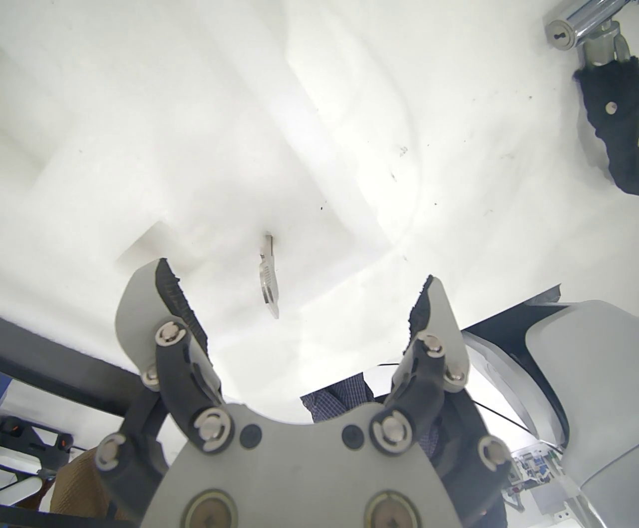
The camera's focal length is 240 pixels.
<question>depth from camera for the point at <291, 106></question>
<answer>about 11.8 cm</answer>
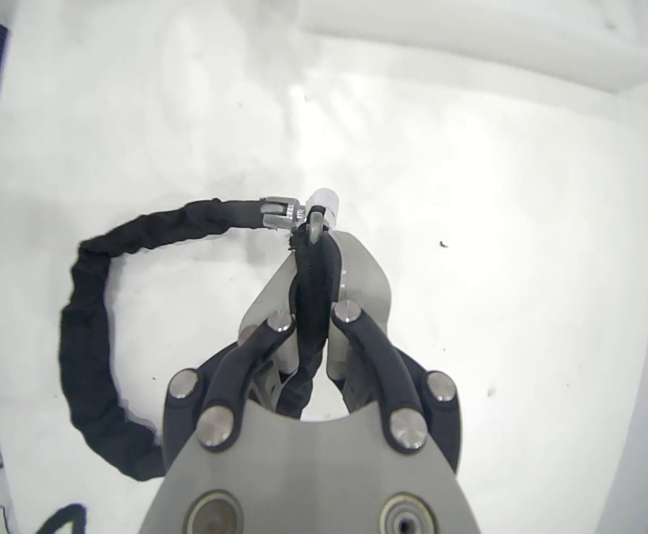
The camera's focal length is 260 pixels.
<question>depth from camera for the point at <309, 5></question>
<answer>about 17.2 cm</answer>
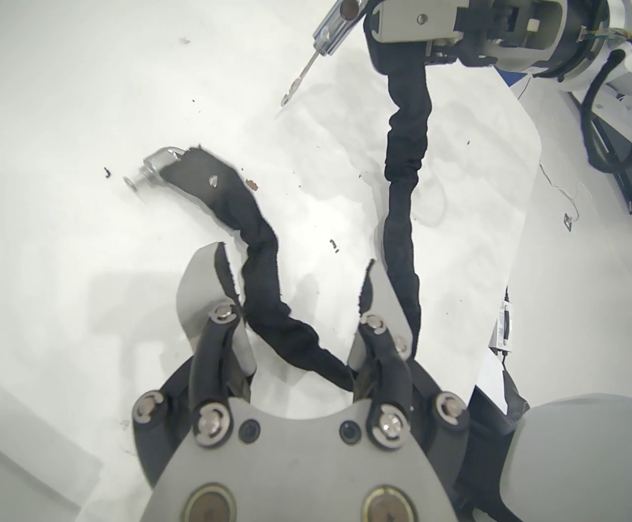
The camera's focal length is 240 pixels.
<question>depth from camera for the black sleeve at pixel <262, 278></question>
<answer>about 16.0 cm</answer>
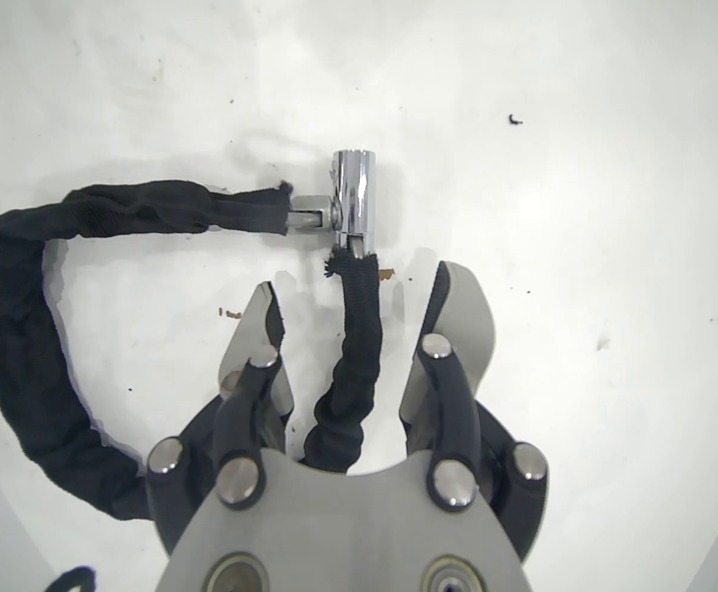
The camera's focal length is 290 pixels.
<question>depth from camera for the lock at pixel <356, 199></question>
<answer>about 11.5 cm</answer>
